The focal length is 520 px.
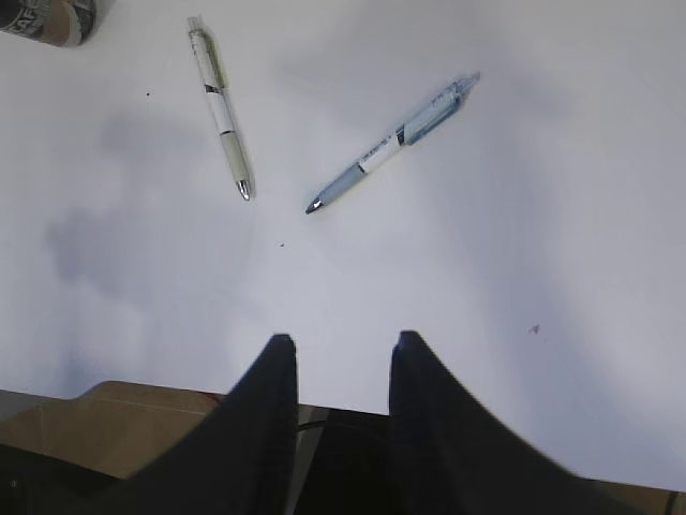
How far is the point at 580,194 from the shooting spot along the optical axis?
1.079 feet

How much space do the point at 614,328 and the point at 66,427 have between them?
1777 millimetres

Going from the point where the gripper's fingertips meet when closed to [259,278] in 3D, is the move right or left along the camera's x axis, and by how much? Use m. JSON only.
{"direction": "left", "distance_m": 0.067}

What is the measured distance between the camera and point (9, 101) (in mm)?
501

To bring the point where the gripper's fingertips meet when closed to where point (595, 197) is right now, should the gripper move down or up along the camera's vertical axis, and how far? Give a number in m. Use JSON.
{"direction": "up", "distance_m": 0.049}

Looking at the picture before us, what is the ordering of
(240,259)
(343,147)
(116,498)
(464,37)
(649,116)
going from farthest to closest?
(240,259) > (343,147) > (464,37) > (649,116) > (116,498)

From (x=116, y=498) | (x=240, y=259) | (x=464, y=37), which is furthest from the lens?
(x=240, y=259)

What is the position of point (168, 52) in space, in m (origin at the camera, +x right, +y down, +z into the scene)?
(-0.143, -0.149, 0.429)

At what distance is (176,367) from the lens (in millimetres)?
457

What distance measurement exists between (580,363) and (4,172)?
1.733ft

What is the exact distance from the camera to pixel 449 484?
65 millimetres

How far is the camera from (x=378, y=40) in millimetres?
367

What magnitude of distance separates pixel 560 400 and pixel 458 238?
124mm

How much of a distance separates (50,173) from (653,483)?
0.534 metres

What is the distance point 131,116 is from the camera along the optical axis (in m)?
0.450

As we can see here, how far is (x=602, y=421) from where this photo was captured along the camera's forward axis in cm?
33.8

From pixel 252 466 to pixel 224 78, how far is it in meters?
0.384

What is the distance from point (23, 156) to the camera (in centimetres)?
50.0

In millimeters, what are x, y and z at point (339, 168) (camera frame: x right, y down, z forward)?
(-4, -50, 385)

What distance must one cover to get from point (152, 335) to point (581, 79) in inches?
15.25

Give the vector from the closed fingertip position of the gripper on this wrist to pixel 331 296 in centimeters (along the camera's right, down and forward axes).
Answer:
(-0.9, 2.0, 27.6)

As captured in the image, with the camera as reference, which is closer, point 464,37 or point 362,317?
point 464,37

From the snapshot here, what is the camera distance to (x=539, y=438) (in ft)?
1.159

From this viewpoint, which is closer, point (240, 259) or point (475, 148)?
point (475, 148)

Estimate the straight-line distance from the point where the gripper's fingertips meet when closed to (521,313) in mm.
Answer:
258

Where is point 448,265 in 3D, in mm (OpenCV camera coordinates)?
(71, 20, 363)

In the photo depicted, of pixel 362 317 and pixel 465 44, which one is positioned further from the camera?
pixel 362 317
